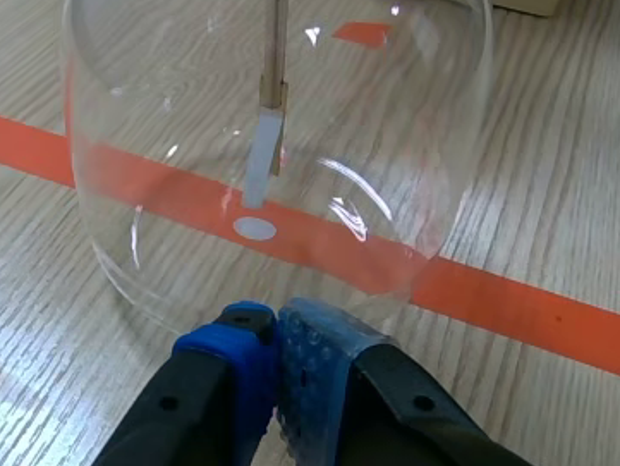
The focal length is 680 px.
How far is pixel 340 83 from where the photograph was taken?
251mm

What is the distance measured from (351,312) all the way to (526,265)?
55 millimetres

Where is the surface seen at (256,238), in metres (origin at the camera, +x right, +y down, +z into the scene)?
(-0.015, 0.002, 0.192)

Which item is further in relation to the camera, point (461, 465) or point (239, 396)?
point (239, 396)

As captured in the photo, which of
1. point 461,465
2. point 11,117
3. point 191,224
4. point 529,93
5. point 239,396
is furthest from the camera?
point 529,93

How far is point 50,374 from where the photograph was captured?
0.509ft

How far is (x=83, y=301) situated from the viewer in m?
0.171

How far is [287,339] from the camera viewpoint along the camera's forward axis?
145mm

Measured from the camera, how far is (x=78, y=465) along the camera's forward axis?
0.140 m

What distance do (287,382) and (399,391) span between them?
3.8 centimetres

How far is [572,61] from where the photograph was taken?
27.4cm

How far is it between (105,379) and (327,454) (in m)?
0.058

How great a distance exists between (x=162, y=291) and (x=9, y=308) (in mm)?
40

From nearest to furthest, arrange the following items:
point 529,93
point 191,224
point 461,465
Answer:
point 461,465
point 191,224
point 529,93

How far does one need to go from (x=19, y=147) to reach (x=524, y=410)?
167 millimetres

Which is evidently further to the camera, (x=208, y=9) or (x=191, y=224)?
(x=208, y=9)

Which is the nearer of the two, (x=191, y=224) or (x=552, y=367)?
(x=552, y=367)

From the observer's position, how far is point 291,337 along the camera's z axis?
0.144 metres

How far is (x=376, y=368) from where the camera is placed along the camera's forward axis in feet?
0.399

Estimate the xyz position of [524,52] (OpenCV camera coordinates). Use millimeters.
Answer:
(80, -68, 277)

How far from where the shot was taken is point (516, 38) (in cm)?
28.3

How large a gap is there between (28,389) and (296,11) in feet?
0.622

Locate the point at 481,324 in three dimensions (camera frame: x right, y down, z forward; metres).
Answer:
(0.044, 0.024, 0.180)
